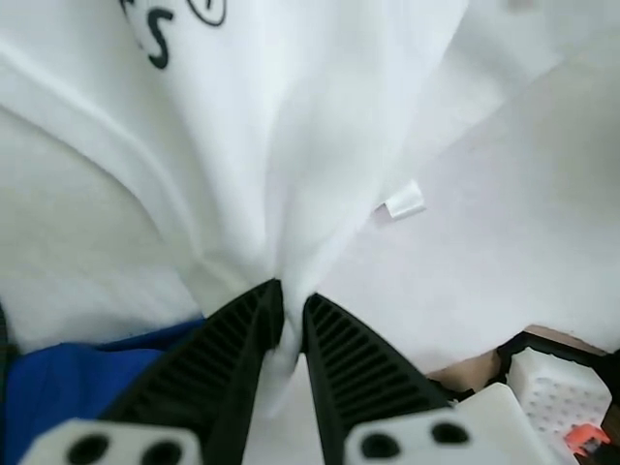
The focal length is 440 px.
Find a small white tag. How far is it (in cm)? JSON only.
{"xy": [405, 202], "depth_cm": 16.6}
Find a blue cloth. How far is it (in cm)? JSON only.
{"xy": [59, 383], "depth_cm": 16.9}
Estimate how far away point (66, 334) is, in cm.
18.2
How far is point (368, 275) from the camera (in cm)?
18.4
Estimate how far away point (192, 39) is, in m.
0.117
